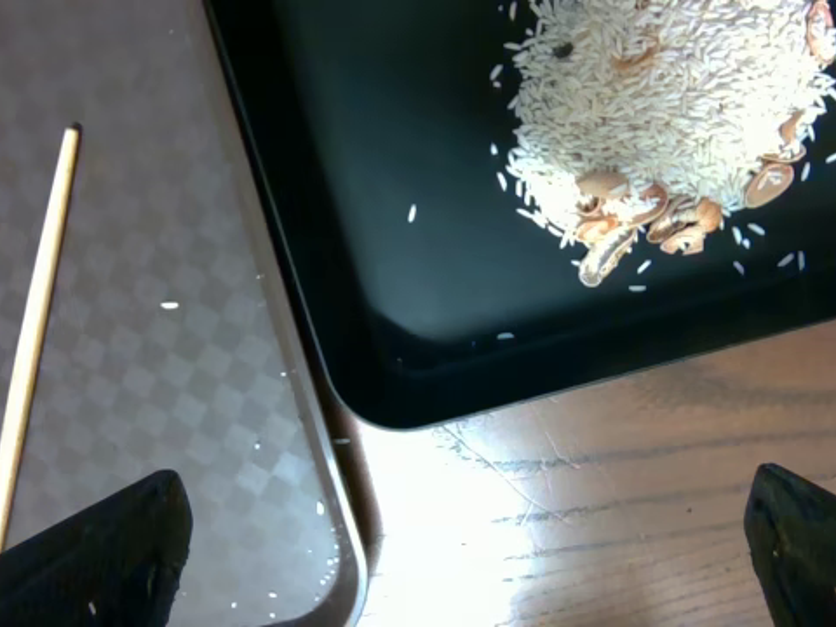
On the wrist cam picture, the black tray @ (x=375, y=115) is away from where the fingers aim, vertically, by 0.049 m up.
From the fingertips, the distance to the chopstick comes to 0.236 m.
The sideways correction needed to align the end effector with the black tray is 0.032 m left.
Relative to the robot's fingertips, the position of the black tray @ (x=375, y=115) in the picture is higher.
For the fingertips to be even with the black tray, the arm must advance 0.158 m.
